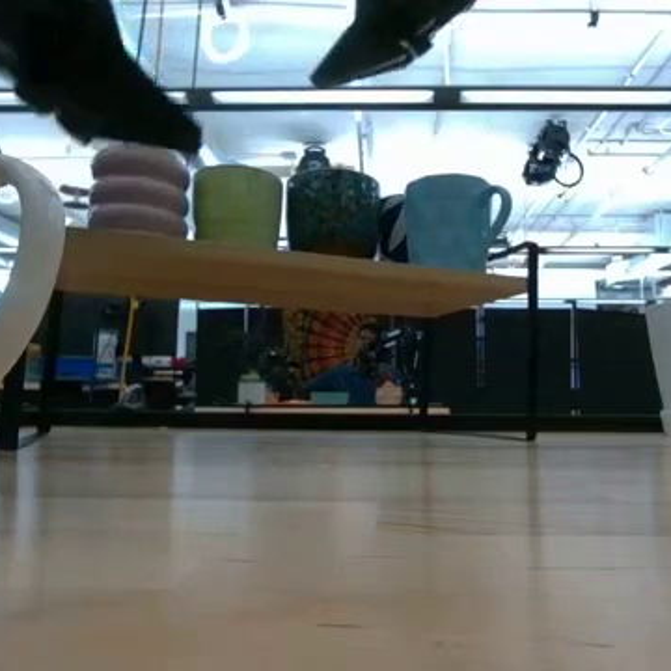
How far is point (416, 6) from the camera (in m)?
0.40
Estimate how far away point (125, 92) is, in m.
0.34
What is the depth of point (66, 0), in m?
0.31
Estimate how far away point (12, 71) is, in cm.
32.8
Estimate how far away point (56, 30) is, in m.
0.30
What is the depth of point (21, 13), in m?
0.26
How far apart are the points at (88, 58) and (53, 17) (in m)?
0.03
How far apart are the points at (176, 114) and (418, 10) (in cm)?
17.7
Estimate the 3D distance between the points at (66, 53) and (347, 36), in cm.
23.0
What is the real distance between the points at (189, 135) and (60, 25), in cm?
8.0
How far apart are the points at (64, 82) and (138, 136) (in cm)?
6.6
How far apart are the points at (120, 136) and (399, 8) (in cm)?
22.0
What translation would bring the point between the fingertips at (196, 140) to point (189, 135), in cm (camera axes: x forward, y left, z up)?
-1.9, -0.1, -0.3
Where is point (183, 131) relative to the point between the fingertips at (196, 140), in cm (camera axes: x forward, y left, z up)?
-2.1, 0.1, -0.1
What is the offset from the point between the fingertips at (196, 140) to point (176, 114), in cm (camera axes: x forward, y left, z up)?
-2.5, 0.4, 0.7
